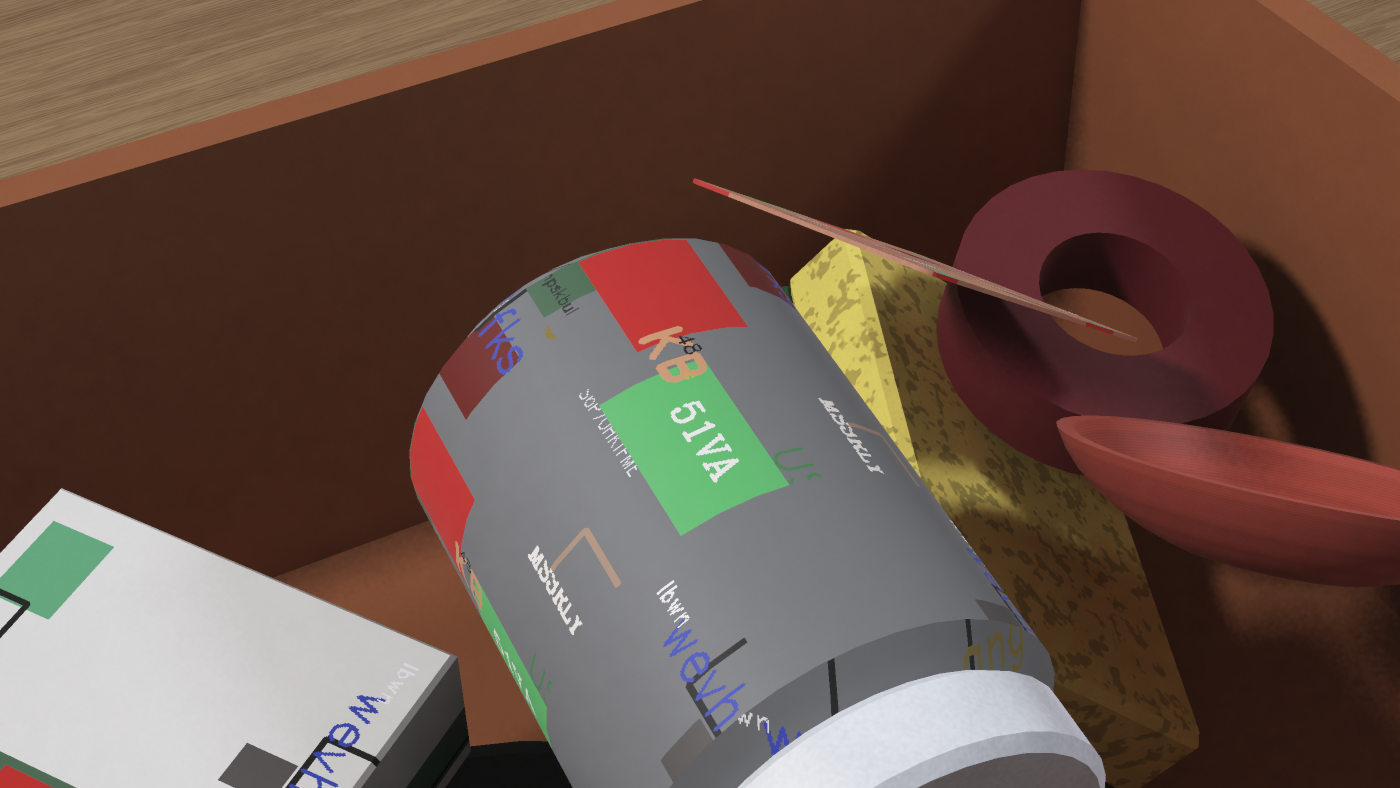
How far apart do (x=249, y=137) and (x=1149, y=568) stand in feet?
0.725

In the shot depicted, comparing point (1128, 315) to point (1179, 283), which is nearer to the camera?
point (1179, 283)

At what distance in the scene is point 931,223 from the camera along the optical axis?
1.820 ft

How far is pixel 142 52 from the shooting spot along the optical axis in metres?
2.261

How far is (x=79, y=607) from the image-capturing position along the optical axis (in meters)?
0.367

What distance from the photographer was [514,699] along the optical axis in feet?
1.602

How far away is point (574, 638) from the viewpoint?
324mm

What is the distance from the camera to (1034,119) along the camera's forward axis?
551 millimetres

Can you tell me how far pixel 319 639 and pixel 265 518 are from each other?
14.9 centimetres

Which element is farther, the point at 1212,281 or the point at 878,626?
the point at 1212,281

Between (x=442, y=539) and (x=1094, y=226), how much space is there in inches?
7.01

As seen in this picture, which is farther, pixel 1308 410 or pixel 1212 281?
pixel 1308 410

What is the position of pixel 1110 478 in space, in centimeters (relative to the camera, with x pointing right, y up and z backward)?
(7.1, -1.5, -39.4)

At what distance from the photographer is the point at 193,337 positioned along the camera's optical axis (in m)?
0.468

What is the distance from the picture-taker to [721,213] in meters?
0.519

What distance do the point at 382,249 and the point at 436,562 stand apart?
0.081 meters

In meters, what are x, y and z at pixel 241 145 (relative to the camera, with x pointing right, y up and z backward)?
(-0.090, 0.049, -0.446)
